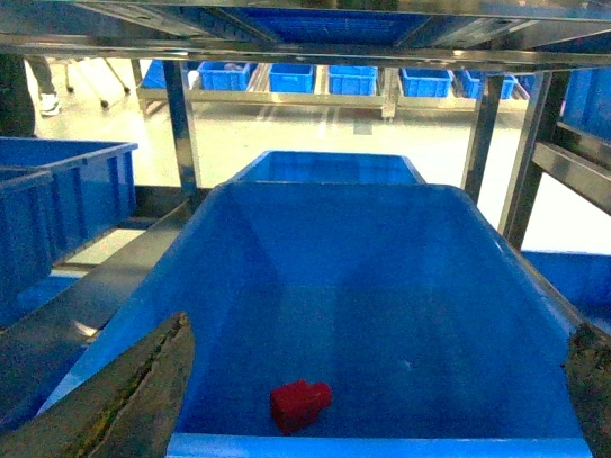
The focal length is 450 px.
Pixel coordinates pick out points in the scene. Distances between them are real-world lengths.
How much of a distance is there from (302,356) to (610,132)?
683 mm

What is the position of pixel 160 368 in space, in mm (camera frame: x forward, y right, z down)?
(84, -26, 25)

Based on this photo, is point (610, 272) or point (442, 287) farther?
point (610, 272)

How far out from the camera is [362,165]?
3.427ft

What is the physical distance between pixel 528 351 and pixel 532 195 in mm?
694

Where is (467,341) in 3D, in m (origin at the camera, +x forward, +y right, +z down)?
(0.515, 0.189, 0.132)

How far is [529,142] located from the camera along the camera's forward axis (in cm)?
91.8

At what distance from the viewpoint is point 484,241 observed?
47.5 cm

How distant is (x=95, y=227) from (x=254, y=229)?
46.3 centimetres

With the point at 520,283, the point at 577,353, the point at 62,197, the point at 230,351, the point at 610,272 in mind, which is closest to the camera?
the point at 577,353

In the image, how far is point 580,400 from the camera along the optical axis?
0.090 m

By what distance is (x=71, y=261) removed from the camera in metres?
0.929

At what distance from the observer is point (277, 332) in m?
0.580

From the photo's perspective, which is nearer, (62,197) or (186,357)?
(186,357)

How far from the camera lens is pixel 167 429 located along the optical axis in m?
0.089

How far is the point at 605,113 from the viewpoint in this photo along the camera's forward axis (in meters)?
0.799

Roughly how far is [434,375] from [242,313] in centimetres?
26.0

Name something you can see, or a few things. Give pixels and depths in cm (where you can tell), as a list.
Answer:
- blue box (304, 218)
- red block (299, 402): 42.1 cm
